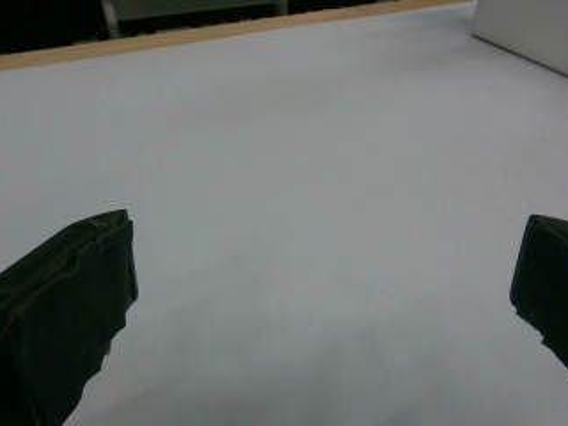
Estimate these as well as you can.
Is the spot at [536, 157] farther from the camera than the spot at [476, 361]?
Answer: Yes
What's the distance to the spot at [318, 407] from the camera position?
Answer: Approximately 14.6cm.
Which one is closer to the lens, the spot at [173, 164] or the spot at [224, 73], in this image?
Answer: The spot at [173, 164], it seems.
